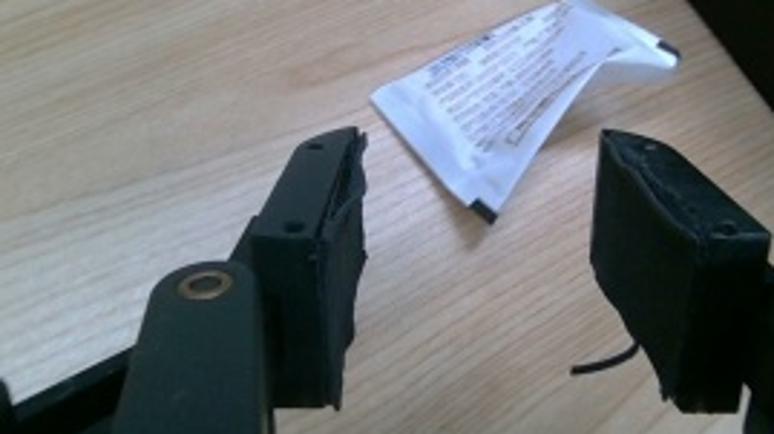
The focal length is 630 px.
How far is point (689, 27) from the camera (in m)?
0.180
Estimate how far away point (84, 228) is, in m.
0.131
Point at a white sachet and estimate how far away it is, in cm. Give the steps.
Location: (507, 96)
Endpoints: (426, 162), (605, 11)
Span in the image = √((605 - 426)² + (162 - 11)²) = 234 px
Actual span ≈ 5.8 cm
Distance from the camera = focal length · actual span / span in the image = 630 · 5.8 / 234 = 15.6 cm
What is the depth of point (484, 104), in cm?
15.5
